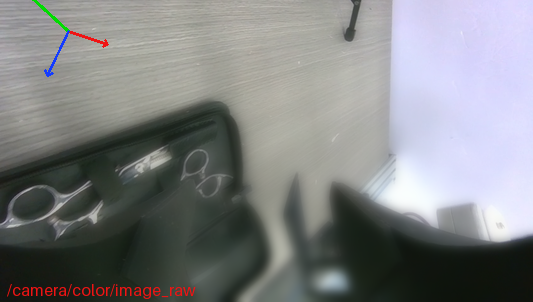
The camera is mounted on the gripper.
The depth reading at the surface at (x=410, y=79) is 65.5 cm.
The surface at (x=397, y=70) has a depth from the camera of 66.7 cm.
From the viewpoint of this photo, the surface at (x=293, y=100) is 37.4 cm away.
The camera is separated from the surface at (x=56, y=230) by 18.2 cm.
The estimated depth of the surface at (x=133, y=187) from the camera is 21.8 cm.
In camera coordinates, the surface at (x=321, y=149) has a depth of 45.3 cm.
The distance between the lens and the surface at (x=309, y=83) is 39.8 cm.
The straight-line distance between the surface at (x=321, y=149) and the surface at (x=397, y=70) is 37.0 cm.
